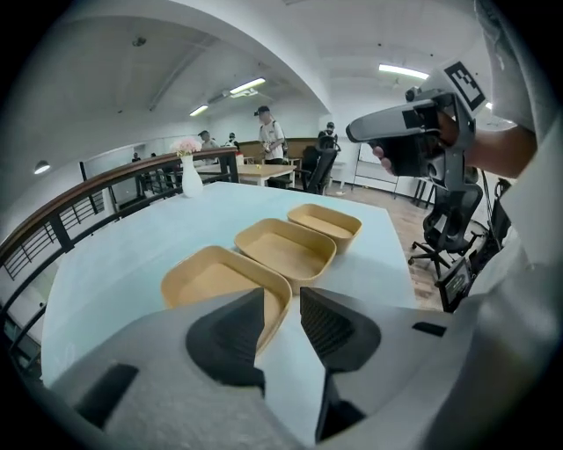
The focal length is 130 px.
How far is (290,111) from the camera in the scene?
3669 millimetres

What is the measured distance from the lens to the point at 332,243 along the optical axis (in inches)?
8.81

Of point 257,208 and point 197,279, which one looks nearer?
point 197,279

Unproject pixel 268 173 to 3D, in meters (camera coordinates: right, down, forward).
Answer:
(-0.125, -0.496, 1.262)

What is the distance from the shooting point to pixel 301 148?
406.1cm

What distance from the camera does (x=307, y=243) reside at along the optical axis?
0.870 ft

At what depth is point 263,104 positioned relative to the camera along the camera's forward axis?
3.78m

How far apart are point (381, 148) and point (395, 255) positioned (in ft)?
0.78

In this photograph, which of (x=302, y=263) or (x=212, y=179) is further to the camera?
(x=212, y=179)

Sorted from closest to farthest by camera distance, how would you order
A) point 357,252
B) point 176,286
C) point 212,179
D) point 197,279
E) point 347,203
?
1. point 176,286
2. point 197,279
3. point 357,252
4. point 347,203
5. point 212,179

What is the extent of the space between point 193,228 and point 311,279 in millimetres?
344

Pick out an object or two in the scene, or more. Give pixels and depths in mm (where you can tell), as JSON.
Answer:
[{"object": "wooden desk", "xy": [265, 171], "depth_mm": 1315}, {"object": "dark railing", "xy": [106, 190]}]

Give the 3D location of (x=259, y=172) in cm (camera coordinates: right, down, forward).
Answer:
(-22.3, -51.0, 126.9)

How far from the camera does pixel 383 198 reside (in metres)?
3.08

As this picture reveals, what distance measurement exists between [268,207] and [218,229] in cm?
19.0

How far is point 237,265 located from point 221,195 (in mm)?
481

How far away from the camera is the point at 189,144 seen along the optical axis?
46.2 centimetres

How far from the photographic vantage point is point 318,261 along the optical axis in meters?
0.23
